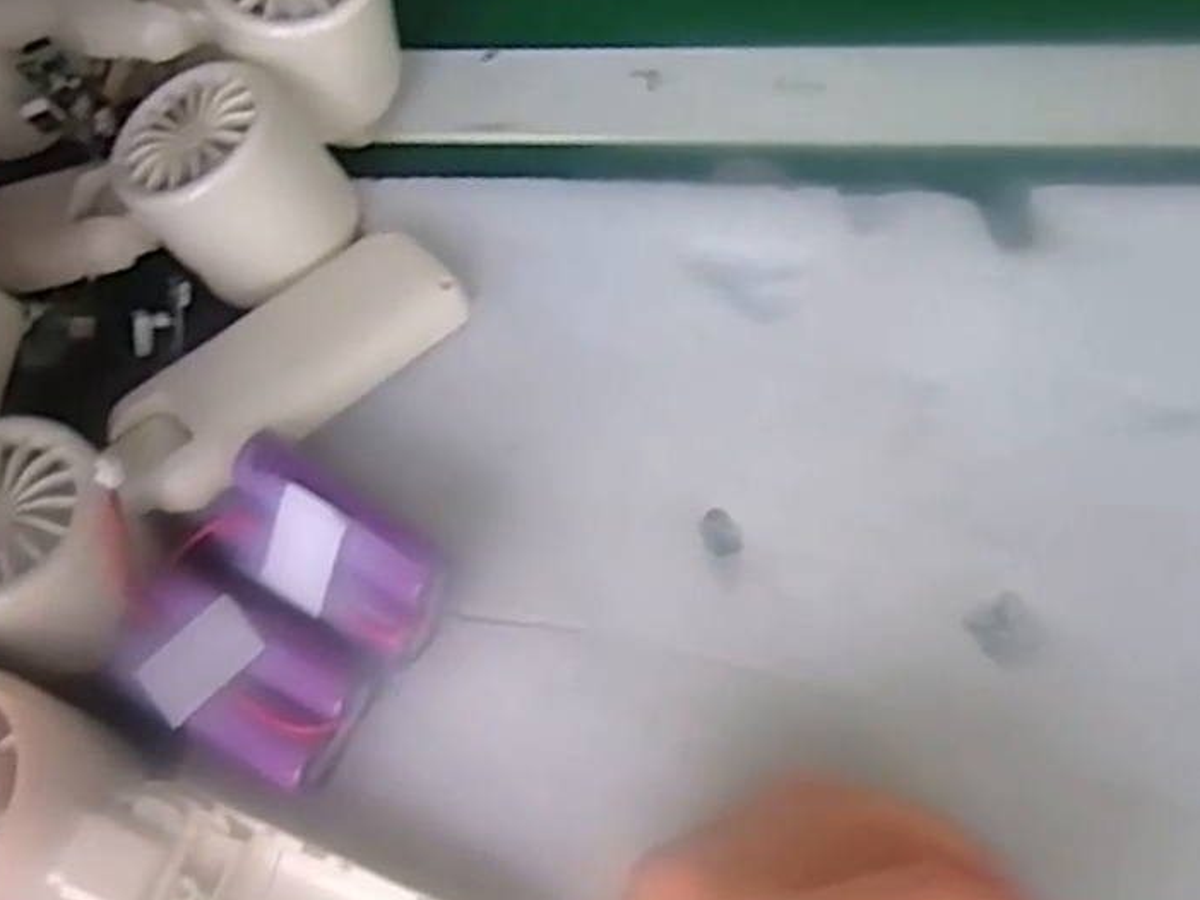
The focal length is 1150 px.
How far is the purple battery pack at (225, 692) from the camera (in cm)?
29.5
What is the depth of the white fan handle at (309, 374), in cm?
32.8
